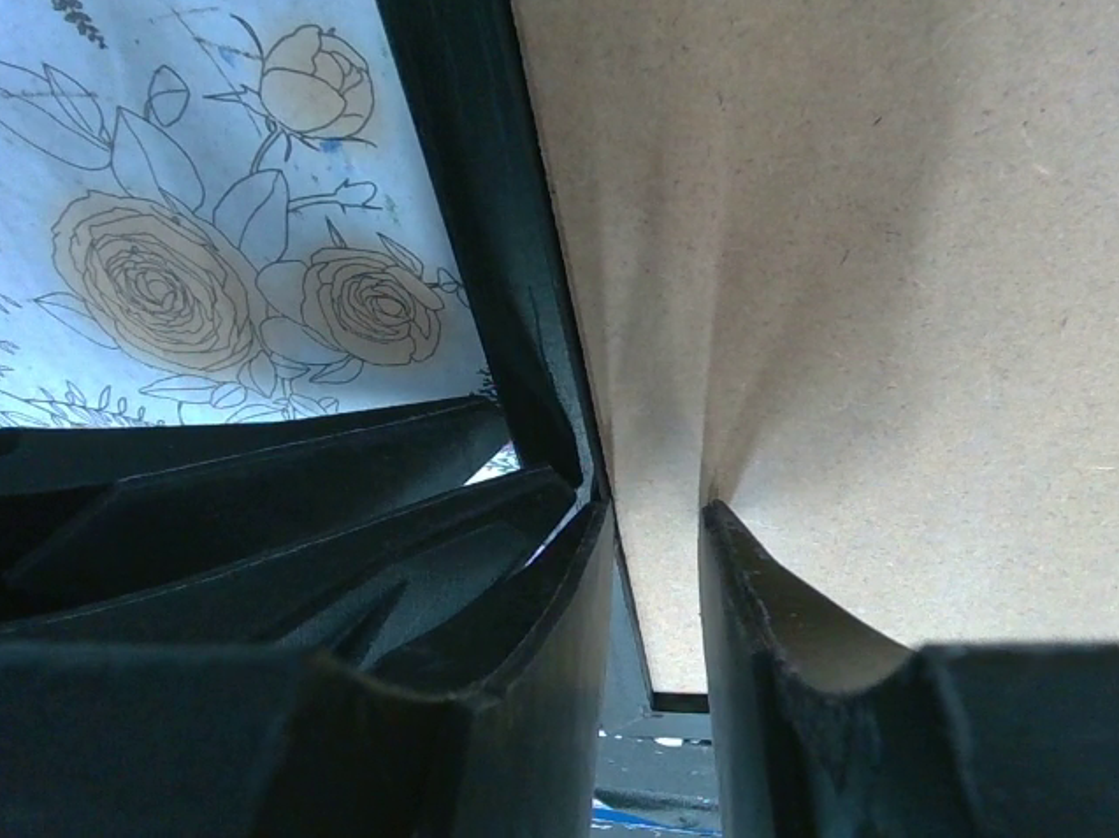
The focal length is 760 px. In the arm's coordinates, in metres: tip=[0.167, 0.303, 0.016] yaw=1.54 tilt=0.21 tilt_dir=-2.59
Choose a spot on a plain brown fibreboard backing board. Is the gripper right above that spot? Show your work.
Plain brown fibreboard backing board: at (979, 231)
Spot straight below the gripper: (658, 500)
Offset right in the image ≈ 0.046 m
Offset up in the image ≈ 0.061 m
Image right, in the arm's axes = (cos(yaw), sin(yaw)) = (cos(1.54), sin(1.54)) = (0.031, 1.000)
Image up, in the arm's axes = (-sin(yaw), cos(yaw)) = (-1.000, 0.031)
Move = offset right × image right + offset up × image up = 0.046 × (0.031, 1.000) + 0.061 × (-1.000, 0.031) = (-0.060, 0.048) m
New position = tip + move = (0.167, 0.303) + (-0.060, 0.048) = (0.107, 0.351) m
Distance to move = √((-0.060)² + 0.048²) = 0.077 m
Lined up (within 0.02 m)? 0.077 ≥ 0.02, so no
